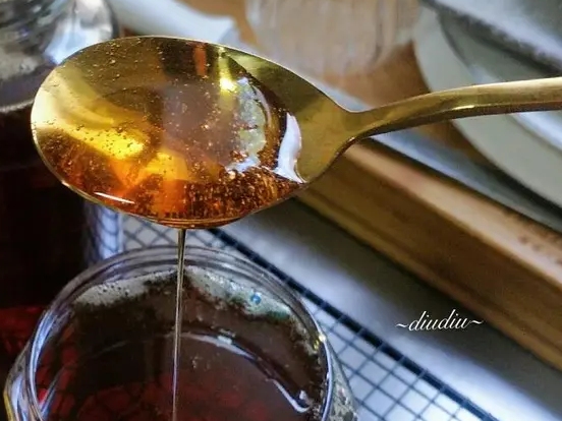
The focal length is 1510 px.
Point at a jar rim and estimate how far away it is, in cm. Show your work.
Position in the image: (147, 263)
Opposite edges: (21, 370), (333, 382)
Span in pixels = sqrt((333 - 21)^2 + (382 - 370)^2) = 312 px
Physical span: about 8.7 cm
Distance from the camera = focal length * physical span / span in pixels = 1510 * 8.7 / 312 = 42.1 cm
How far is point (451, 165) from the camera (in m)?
0.509
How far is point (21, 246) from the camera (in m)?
0.480
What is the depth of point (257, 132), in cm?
39.9
